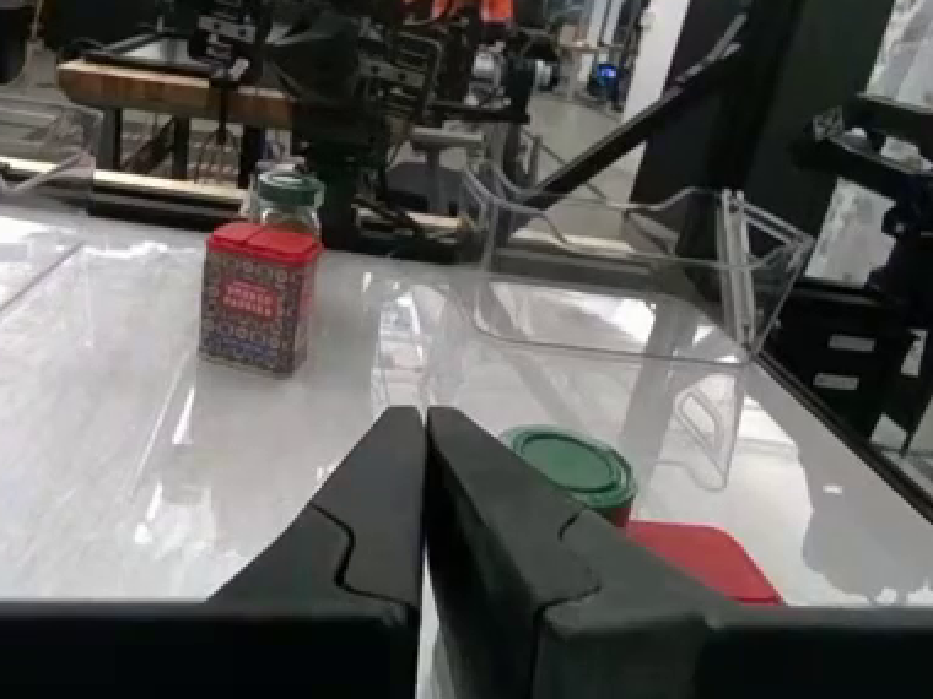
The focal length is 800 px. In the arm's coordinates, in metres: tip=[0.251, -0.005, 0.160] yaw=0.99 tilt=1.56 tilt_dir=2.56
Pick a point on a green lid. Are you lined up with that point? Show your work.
Green lid: pixel (573, 459)
Spot straight below the gripper: below the image
Offset right in the image ≈ 0.064 m
Offset up in the image ≈ 0.116 m
Image right, in the arm's axes = (cos(yaw), sin(yaw)) = (cos(0.99), sin(0.99)) = (0.549, 0.836)
Image up, in the arm's axes = (-sin(yaw), cos(yaw)) = (-0.836, 0.549)
Move = offset right × image right + offset up × image up = 0.064 × (0.549, 0.836) + 0.116 × (-0.836, 0.549) = (-0.062, 0.117) m
New position = tip + move = (0.251, -0.005) + (-0.062, 0.117) = (0.189, 0.112) m
Length of the move = √((-0.062)² + 0.117²) = 0.132 m
Lined up (within 0.02 m)? 0.132 ≥ 0.02, so no
